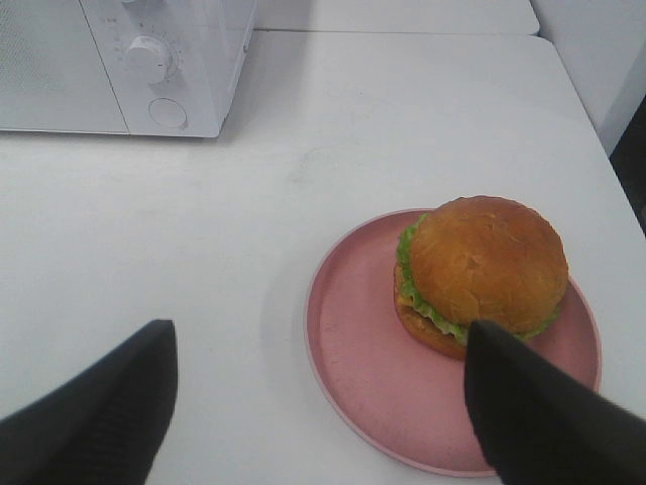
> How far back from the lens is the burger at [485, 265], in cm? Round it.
around 32 centimeters
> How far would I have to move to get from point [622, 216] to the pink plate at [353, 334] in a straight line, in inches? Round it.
around 11 inches
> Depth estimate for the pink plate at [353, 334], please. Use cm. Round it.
around 39 centimeters
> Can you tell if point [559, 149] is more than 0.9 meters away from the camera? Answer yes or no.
no
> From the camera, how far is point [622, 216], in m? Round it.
around 0.47 meters
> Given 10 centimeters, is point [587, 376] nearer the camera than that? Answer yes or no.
no
